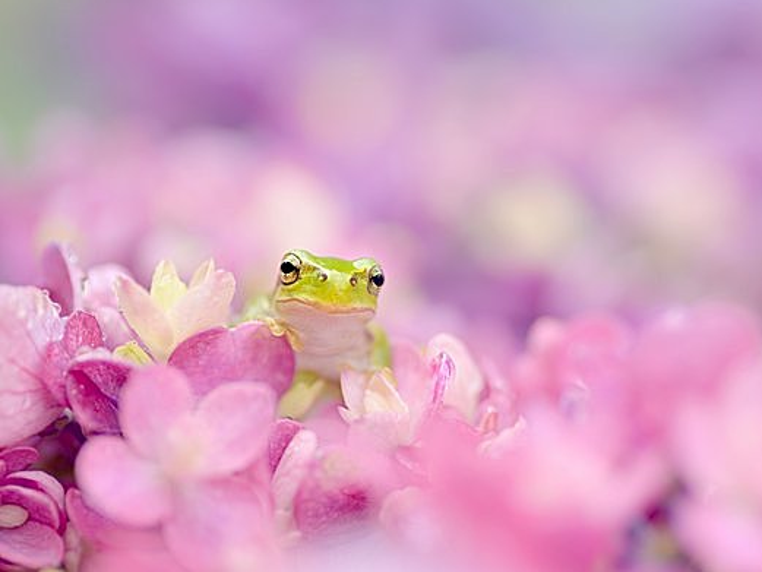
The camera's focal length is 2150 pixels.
Q1. how long the pink flower at (171, 443) in real life
Use millimeters. Digits only.
A1. 21

Q2. To grasp the frog at (325, 322), what opening width is needed? Use millimeters. Digits only.
A2. 16

Q3. closer one? the pink flower at (171, 443) / the frog at (325, 322)
A3. pink flower

